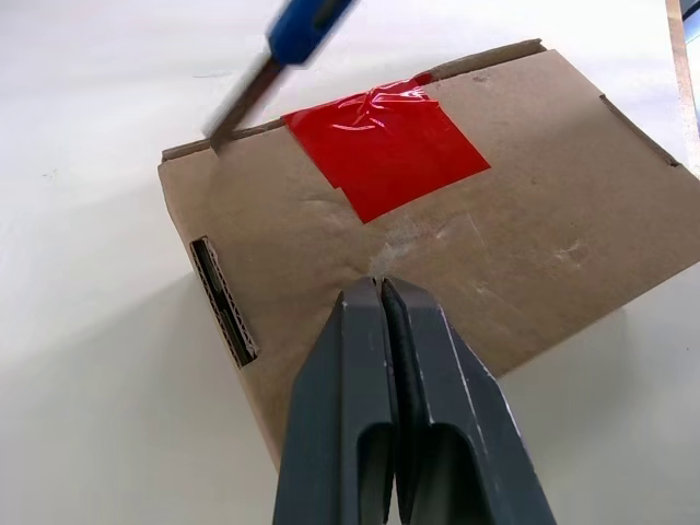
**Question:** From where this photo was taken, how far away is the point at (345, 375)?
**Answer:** 0.064 m

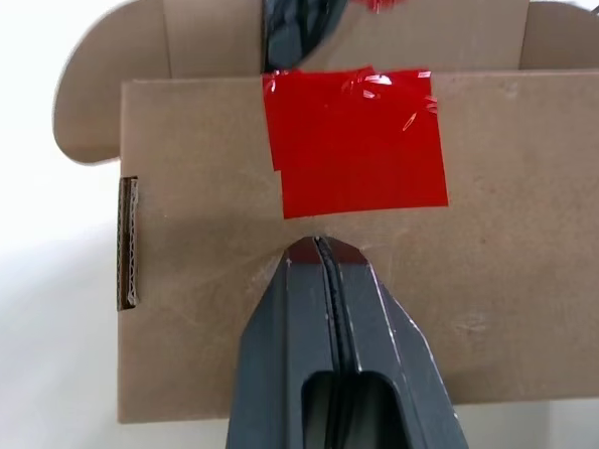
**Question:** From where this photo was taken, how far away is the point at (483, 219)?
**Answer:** 0.104 m

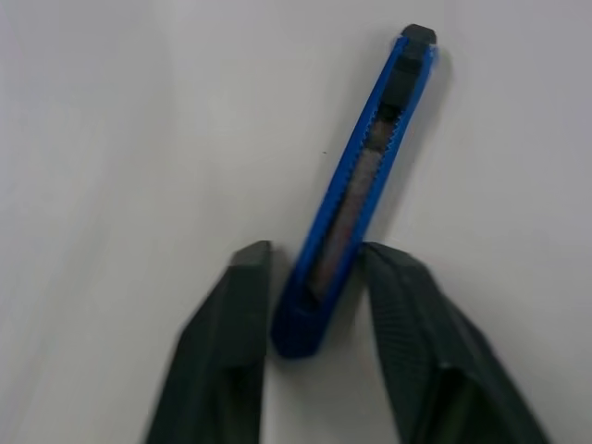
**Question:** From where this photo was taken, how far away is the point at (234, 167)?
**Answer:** 0.106 m

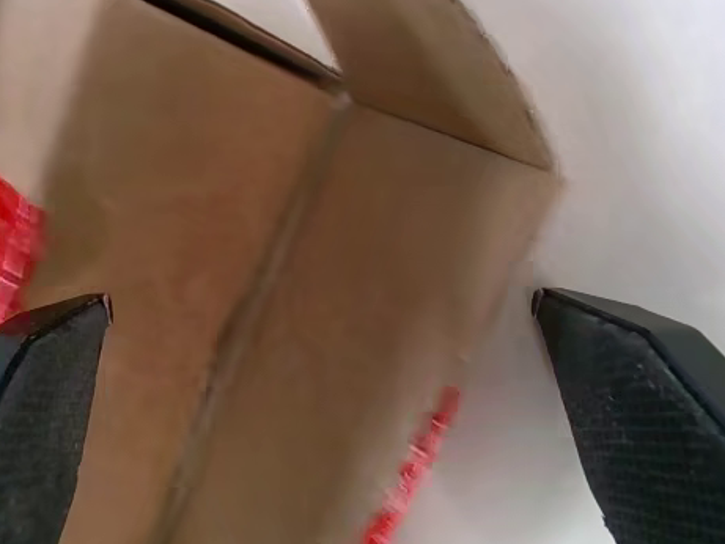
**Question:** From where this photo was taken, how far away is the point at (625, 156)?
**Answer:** 0.100 m

